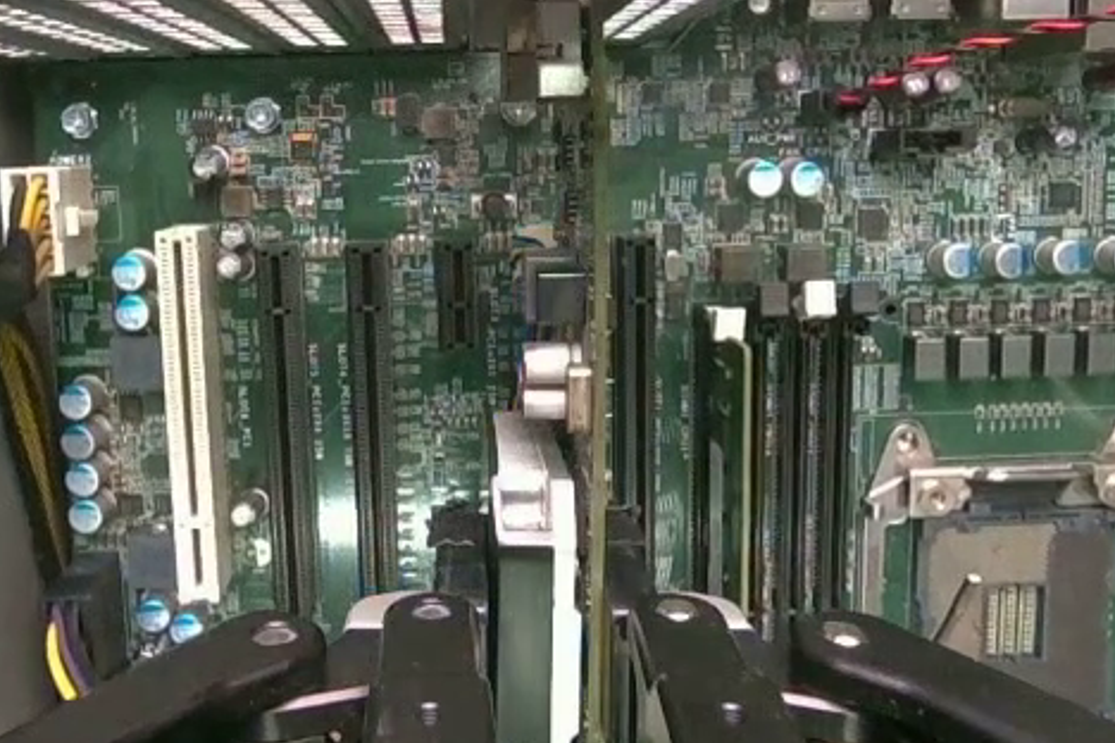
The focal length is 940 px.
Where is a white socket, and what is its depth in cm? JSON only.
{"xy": [196, 413], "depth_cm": 20.9}
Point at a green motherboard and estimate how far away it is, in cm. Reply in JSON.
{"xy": [410, 182], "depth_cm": 21.8}
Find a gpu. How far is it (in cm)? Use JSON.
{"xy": [539, 494], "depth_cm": 13.0}
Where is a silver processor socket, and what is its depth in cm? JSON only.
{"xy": [1016, 565], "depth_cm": 22.9}
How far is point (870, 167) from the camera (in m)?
0.22
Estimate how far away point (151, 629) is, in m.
0.22
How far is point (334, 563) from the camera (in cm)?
22.7
